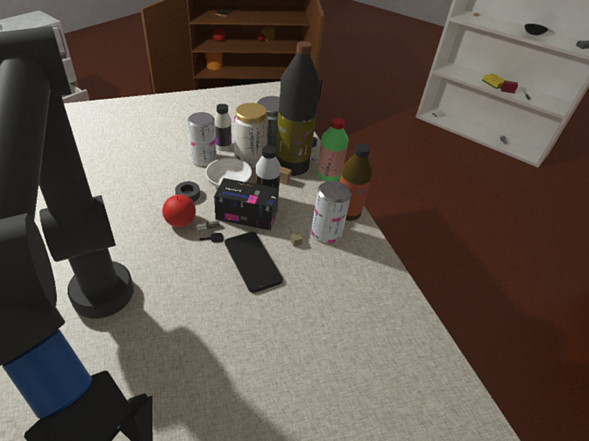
Q: Which sits closer to the camera, point 230,165 or point 443,382, in this frame?
A: point 443,382
B: point 230,165
A: A
Q: From the camera, how far is the jar at pixel 250,132?
A: 101 cm
B: 34 cm
C: 59 cm
A: A
Q: What distance separates point 321,386 from the camera?
A: 48 cm
B: 101 cm
C: 147 cm
D: 69 cm
A: D
Q: Based on this photo, what's the distance between the jar at pixel 250,132 and the bottle at pixel 357,179?
A: 15 cm
B: 8 cm
C: 29 cm
D: 4 cm
A: C
Q: Looking at this photo, what's the depth of the box at pixel 246,203?
A: 161 cm
B: 289 cm
C: 89 cm
A: C
